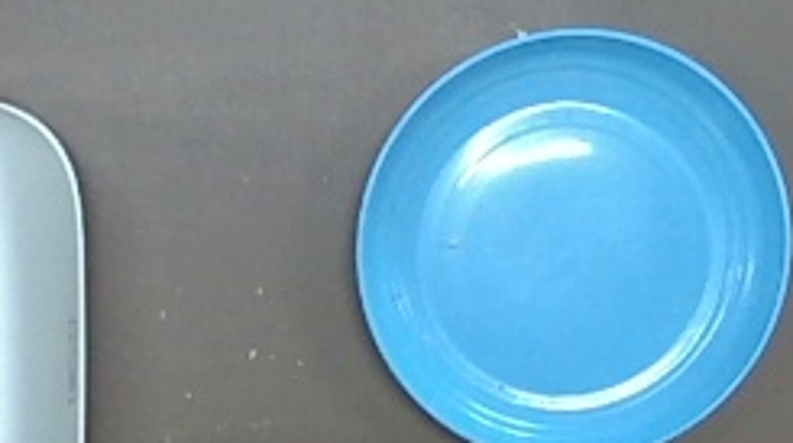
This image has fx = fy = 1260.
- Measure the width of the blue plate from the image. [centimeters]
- 19.7 cm
